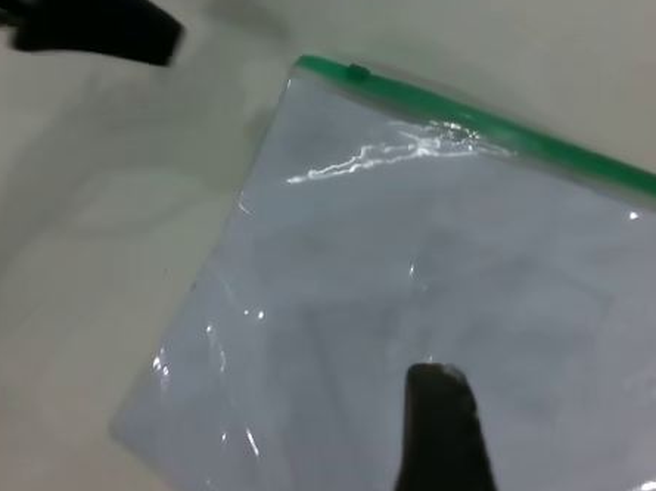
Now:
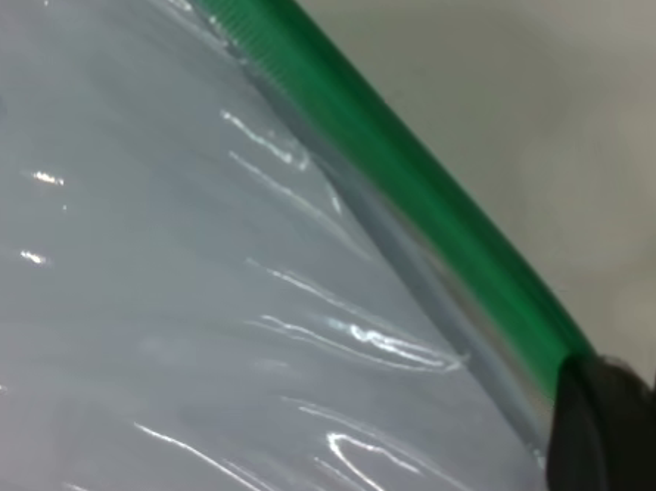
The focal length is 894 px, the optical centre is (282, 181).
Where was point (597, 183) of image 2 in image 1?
out of view
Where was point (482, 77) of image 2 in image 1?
out of view
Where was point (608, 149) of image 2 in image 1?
out of view
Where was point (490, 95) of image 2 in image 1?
out of view
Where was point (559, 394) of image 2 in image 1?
on the gripper
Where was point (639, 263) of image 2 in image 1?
out of view
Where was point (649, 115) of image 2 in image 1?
out of view
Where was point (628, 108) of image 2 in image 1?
out of view
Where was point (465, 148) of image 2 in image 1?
out of view
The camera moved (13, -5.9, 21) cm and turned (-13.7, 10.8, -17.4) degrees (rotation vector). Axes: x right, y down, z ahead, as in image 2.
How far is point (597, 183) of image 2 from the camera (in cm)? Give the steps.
Match in image 1: out of view, so can't triangulate
Depth by eye ≈ 17.6 cm
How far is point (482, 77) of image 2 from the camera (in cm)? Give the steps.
Match in image 1: out of view, so can't triangulate
Depth by eye ≈ 18.8 cm
